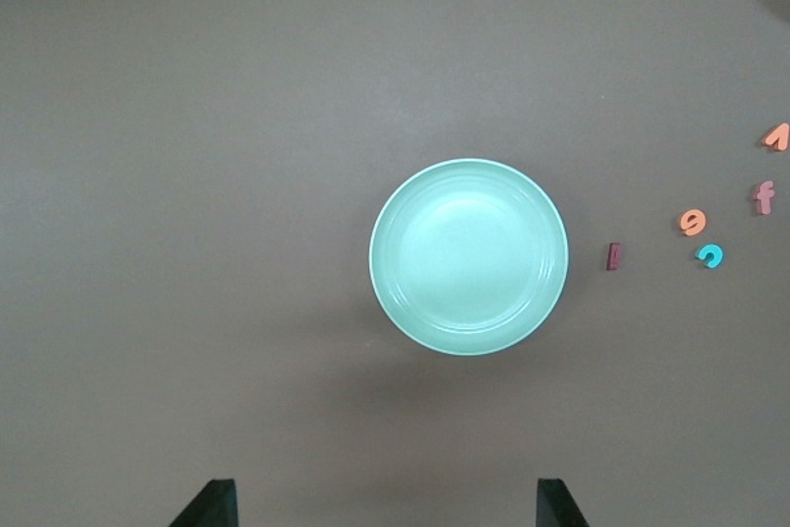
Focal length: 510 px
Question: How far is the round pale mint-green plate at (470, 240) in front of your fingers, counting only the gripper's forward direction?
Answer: roughly 14.4 inches

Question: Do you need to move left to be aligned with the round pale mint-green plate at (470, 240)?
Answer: no

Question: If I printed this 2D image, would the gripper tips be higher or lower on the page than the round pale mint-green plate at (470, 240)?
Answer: lower

